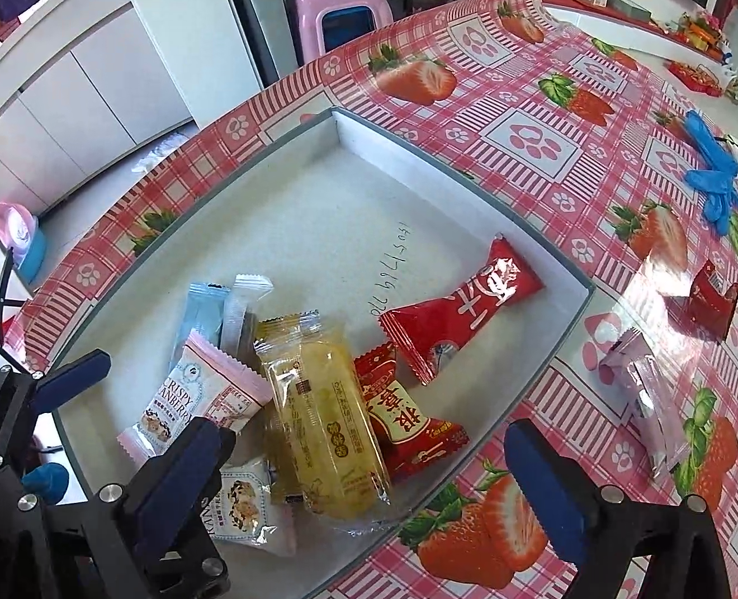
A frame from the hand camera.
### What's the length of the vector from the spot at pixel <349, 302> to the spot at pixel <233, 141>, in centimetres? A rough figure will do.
The spot at pixel <349, 302> and the spot at pixel <233, 141> sit about 15 centimetres from each other.

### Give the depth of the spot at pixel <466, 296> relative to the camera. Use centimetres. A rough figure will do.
From where the picture was taken, the spot at pixel <466, 296> is about 17 centimetres away.

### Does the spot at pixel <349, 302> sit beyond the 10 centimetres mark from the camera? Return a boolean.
True

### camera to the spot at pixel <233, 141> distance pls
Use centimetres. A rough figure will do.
In camera coordinates, the spot at pixel <233, 141> has a depth of 22 centimetres.

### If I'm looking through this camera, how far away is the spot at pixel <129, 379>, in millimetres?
The range from the camera to the spot at pixel <129, 379> is 184 millimetres.

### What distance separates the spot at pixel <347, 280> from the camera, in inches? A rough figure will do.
The spot at pixel <347, 280> has a depth from the camera of 8 inches.

